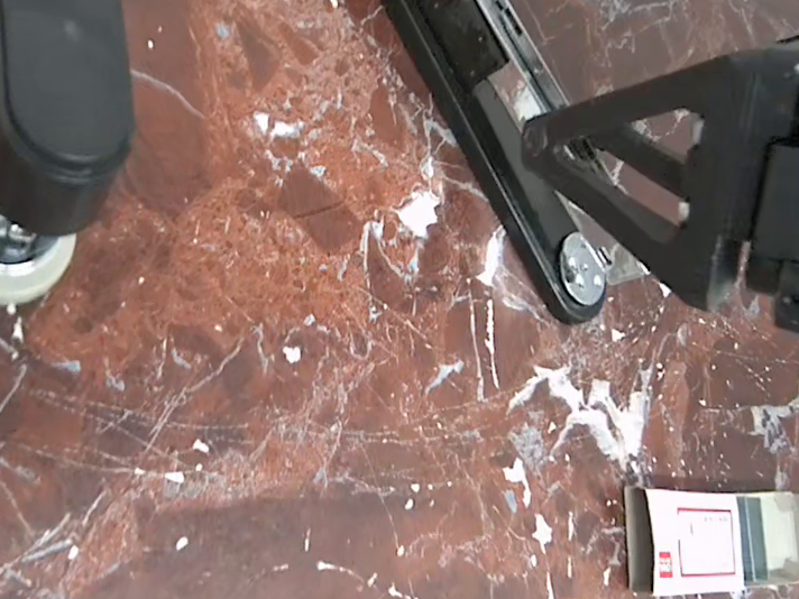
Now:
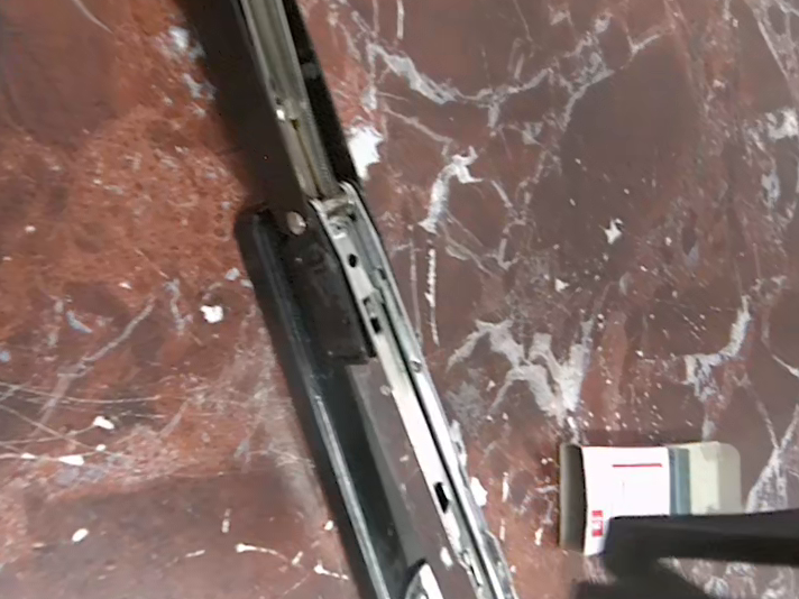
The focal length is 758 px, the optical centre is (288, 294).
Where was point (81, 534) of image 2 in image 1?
[183, 542]
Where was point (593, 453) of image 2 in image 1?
[657, 496]
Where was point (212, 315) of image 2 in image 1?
[292, 356]
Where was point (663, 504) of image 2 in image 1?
[734, 552]
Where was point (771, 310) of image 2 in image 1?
out of view
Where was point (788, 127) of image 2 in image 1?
out of view
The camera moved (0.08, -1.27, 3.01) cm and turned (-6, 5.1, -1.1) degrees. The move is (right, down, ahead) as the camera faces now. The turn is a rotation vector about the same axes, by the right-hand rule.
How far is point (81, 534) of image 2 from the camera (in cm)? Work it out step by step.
In image 1: (183, 542)
Lens distortion: small, but non-square pixels can throw off triangulation
Depth by eye ≈ 18.7 cm
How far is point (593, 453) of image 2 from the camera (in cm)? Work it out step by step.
In image 1: (657, 496)
Lens distortion: small, but non-square pixels can throw off triangulation
Depth by eye ≈ 30.3 cm
